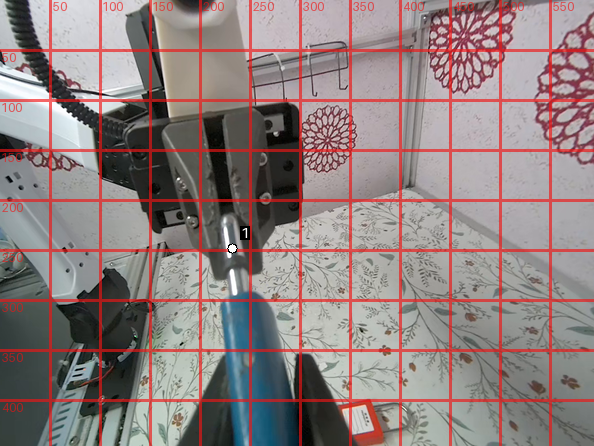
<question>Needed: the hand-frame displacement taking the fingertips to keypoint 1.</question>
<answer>Go 1.0 cm to the left, 3.6 cm up and 1.4 cm forward.</answer>
